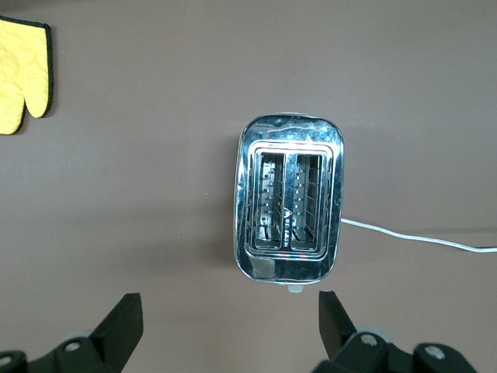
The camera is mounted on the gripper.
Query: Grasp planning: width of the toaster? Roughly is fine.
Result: ~15 cm
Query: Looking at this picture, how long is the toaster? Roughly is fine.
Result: ~24 cm
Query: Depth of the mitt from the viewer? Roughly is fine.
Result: ~58 cm
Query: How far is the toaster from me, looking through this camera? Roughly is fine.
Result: ~43 cm
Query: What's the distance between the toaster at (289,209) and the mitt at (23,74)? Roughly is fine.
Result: ~58 cm
